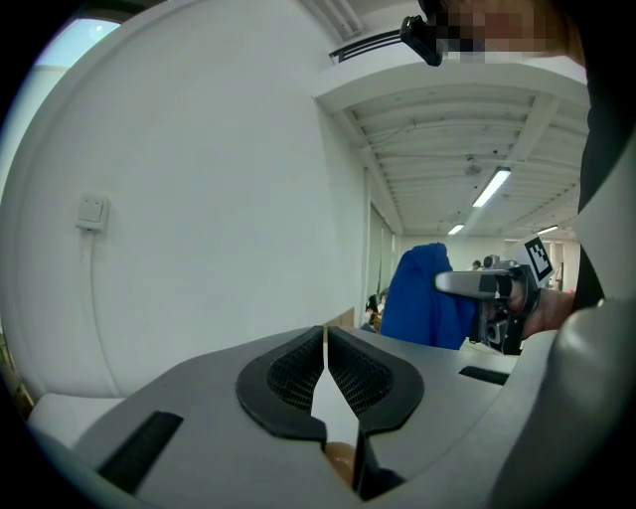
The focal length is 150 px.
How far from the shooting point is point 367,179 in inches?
69.29

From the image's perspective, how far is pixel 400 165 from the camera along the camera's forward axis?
182.0cm

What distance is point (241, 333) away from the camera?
52.3cm

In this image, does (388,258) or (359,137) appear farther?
(388,258)

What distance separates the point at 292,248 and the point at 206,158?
1.758ft

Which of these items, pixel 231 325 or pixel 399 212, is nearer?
pixel 231 325

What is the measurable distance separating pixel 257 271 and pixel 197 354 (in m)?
0.386

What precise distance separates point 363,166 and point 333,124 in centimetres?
79.0

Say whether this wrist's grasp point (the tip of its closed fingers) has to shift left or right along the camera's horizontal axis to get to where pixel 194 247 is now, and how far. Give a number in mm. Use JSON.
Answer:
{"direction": "left", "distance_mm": 405}

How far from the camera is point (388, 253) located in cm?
417.8

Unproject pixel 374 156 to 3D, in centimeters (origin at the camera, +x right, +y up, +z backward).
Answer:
(68.2, 126.5, -169.7)

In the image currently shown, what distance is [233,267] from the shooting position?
1.642ft

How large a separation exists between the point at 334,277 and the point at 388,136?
164.0 cm

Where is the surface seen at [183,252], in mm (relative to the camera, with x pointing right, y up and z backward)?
(-417, 5, -358)

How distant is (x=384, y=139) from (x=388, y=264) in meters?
3.489

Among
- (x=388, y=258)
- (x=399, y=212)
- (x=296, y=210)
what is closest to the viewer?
(x=296, y=210)

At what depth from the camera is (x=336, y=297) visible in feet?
3.915

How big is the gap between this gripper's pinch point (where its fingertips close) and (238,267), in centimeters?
52.0

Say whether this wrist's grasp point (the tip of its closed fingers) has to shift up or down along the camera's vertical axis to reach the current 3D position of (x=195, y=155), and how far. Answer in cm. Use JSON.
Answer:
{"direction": "up", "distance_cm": 37.1}

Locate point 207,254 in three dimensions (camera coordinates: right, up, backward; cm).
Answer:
(-37.5, -0.2, -42.2)

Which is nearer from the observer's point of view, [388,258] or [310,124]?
[310,124]

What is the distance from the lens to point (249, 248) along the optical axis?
55.8 centimetres

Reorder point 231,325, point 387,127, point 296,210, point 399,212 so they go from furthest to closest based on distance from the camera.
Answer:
point 399,212
point 387,127
point 296,210
point 231,325

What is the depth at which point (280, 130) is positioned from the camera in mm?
626

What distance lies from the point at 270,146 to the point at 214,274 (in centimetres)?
60.6

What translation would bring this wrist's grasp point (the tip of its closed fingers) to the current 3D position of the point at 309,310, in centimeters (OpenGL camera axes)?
(-8.4, -30.3, -78.8)

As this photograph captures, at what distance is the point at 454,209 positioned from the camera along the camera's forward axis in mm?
2803
